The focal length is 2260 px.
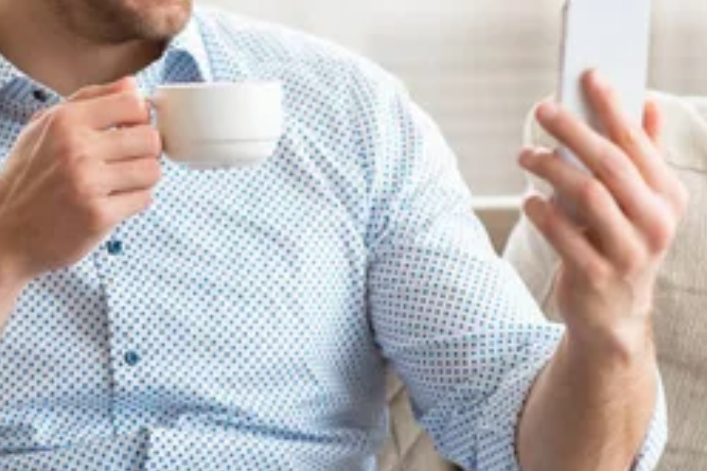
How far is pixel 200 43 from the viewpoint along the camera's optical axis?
2.03 m

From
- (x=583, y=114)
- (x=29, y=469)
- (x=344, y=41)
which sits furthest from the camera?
(x=344, y=41)

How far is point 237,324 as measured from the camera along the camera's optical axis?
76.2 inches

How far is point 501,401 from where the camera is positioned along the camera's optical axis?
6.21ft

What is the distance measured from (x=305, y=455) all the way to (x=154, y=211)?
25cm

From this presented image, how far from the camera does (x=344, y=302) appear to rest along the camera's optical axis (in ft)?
6.50

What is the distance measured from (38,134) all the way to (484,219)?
0.78 m

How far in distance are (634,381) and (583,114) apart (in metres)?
0.28

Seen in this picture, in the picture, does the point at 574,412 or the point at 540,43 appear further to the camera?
the point at 540,43

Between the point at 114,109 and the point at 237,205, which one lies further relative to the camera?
the point at 237,205

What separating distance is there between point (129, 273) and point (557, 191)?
1.62 ft

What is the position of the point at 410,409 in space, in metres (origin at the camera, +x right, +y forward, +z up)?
(0.05, 2.18, -0.17)

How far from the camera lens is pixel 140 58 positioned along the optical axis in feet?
6.71

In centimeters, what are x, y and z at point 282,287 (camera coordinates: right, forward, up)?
(-6, 195, -5)

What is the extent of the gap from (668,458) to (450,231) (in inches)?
13.0

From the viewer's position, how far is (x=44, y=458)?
1.89 m

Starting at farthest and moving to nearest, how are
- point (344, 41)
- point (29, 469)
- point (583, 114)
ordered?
point (344, 41) → point (29, 469) → point (583, 114)

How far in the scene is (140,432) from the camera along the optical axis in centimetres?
191

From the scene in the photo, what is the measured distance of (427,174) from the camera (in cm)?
204

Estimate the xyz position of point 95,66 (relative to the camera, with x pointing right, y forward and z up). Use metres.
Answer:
(-0.23, 2.04, 0.15)

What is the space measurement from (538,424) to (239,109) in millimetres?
396

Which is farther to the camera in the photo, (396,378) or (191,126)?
(396,378)

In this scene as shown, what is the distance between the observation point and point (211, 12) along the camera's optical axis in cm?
213
